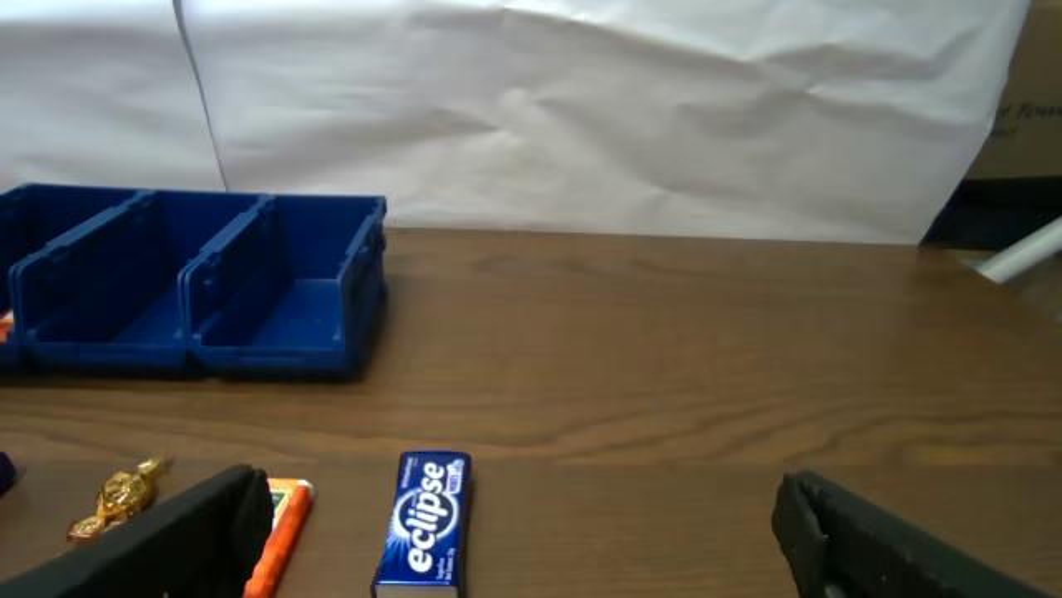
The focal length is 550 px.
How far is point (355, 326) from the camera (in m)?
0.37
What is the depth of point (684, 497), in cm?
30.6
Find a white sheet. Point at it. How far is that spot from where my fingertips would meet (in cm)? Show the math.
Where the fingertips would meet: pixel (529, 471), depth: about 9.9 cm
White sheet: pixel (579, 115), depth: about 54.6 cm
Forward = object depth - fingertip depth = 54.6 - 9.9 = 44.7 cm
Right of the fingertips: about 5.2 cm
Down from the fingertips: about -22.0 cm
Total distance = sqrt(forward^2 + right^2 + down^2) = sqrt(44.7^2 + 5.2^2 + (-22.0)^2) = 50.1 cm
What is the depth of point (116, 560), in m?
0.06
